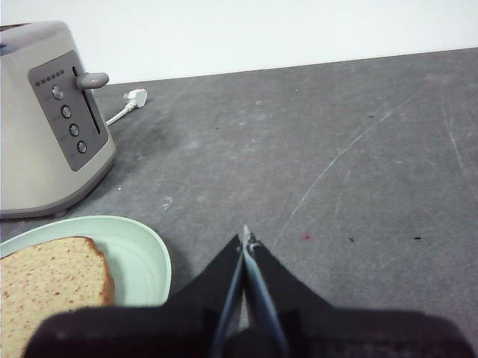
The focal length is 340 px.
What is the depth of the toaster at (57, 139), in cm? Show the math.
Actual size ≈ 20.3 cm
Endpoints: (57, 22), (57, 213)
Size in the image = 213 - 22 = 191 px
Distance from the camera = focal length * actual size / size in the image = 340 * 20.3 / 191 = 36.1 cm
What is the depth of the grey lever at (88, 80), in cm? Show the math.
Actual size ≈ 3.4 cm
Endpoints: (76, 82), (108, 78)
Size in the image = sqrt((108 - 76)^2 + (82 - 78)^2) = 32 px
Distance from the camera = focal length * actual size / size in the image = 340 * 3.4 / 32 = 36.1 cm
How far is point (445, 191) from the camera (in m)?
0.33
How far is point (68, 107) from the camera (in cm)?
35.6
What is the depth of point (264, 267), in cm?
10.0
